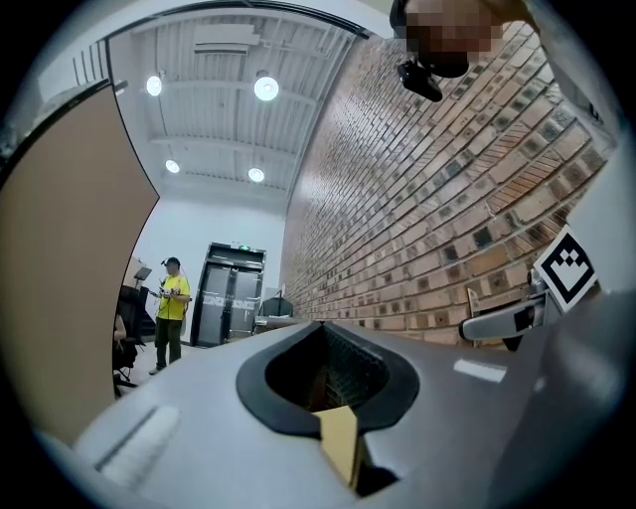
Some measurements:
Quick one: the surface at (x=179, y=254) nearer the lens than the surface at (x=271, y=183)?
(1) Yes
(2) No
=> 1
Depth-wise, how much farther is the surface at (x=232, y=248) than the surface at (x=298, y=291)?
(1) 3.28 m
(2) 1.62 m
(3) 2.31 m
(4) 1.14 m
=> 3
What is the distance between the camera and the surface at (x=243, y=211)?
(1) 2.28 m
(2) 4.90 m
=> 2
what's the real distance the surface at (x=298, y=291) to the surface at (x=179, y=254)
(1) 3.01 m
(2) 4.22 m
=> 2
Work out how far the surface at (x=197, y=331) is from the camera's viewpoint.
(1) 1.45 m
(2) 3.10 m
=> 2
